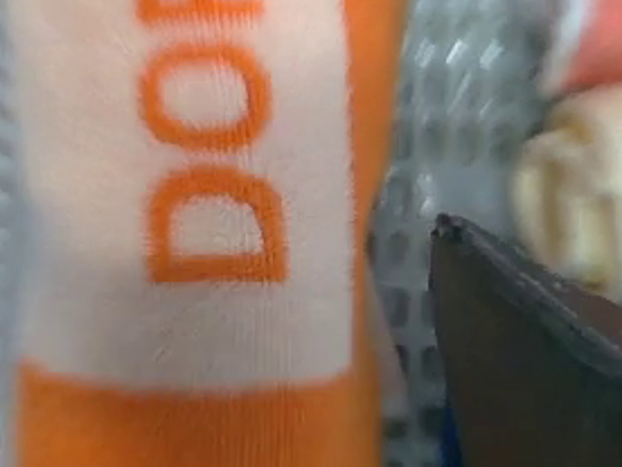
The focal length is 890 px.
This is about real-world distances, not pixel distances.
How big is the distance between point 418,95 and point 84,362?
12.6cm

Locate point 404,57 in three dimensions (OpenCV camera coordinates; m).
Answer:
(0.027, -0.051, 0.256)

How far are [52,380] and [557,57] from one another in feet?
0.451

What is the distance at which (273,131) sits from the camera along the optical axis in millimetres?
177

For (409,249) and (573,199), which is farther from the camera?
(409,249)

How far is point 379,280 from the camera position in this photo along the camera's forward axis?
0.845 ft

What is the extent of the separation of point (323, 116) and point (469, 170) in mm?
87

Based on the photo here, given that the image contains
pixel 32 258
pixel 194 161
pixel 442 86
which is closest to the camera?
pixel 194 161

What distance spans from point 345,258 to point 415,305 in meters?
0.077

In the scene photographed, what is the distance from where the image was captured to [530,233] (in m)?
0.236

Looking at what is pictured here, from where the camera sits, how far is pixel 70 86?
0.177 meters

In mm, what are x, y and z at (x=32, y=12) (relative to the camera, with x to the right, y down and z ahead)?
(-60, -47, 181)

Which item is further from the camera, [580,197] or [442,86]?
[442,86]

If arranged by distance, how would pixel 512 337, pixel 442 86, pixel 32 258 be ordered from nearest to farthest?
pixel 512 337, pixel 32 258, pixel 442 86

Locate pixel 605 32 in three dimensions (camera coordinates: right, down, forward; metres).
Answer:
(0.066, -0.046, 0.203)

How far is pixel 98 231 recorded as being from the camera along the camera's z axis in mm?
177

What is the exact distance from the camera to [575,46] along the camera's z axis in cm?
20.8

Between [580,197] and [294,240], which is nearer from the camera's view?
[294,240]

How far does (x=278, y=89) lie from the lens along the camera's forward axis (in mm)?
177

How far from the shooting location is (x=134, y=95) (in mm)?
174

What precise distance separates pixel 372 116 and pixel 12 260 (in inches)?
4.54

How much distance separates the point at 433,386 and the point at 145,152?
0.122 metres

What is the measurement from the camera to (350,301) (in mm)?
188
